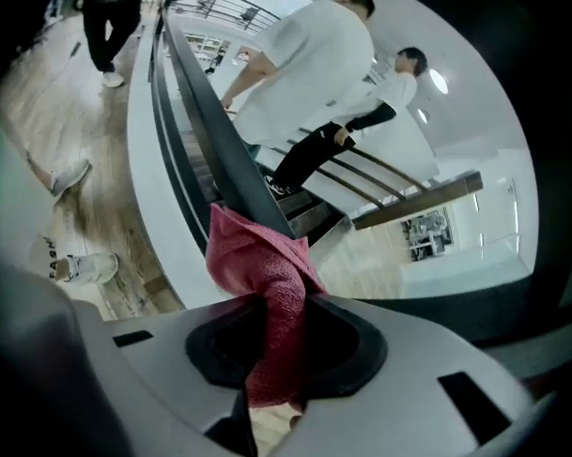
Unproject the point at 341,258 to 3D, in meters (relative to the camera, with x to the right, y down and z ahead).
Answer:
(0.513, 0.282, 1.263)

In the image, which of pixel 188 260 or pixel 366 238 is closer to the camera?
pixel 188 260

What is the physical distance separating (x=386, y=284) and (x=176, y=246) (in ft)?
8.027

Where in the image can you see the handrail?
(216, 126)

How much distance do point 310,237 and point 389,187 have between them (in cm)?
92.3

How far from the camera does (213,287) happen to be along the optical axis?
21.05 inches

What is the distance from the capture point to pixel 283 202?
142.1cm

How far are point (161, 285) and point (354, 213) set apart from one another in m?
1.694

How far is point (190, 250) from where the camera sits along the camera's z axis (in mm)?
519

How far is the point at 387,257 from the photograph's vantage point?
6.659 ft

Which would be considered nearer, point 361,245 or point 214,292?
point 214,292

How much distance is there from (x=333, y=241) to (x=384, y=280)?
1.319 metres

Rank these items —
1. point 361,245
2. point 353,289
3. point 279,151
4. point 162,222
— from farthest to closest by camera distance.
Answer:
point 279,151 > point 361,245 > point 353,289 > point 162,222

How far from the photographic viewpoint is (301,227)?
127.0 centimetres

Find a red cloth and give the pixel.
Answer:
[264, 266]

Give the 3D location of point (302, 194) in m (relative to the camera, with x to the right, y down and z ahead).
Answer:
(0.198, -0.398, 1.639)

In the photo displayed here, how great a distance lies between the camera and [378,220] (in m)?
1.289

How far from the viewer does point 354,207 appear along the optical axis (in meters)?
1.470

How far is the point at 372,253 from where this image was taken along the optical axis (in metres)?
1.697
